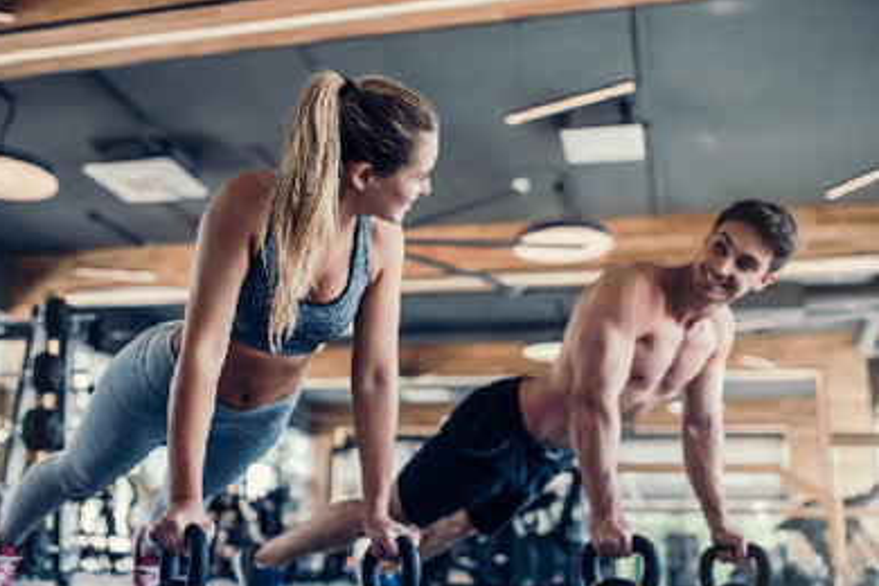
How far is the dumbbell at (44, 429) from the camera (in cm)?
434.4
